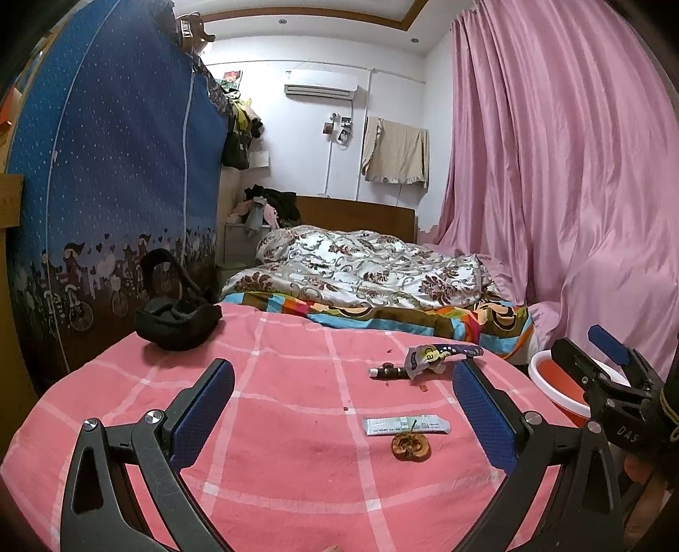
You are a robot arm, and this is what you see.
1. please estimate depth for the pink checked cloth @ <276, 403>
0.210 meters
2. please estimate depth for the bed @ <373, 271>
1.142 meters
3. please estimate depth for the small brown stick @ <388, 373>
0.278 meters
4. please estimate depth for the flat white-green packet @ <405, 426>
0.192 meters
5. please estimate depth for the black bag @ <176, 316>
0.253 meters
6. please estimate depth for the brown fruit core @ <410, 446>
0.167 meters
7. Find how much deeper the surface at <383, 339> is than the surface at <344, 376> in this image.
0.120 meters
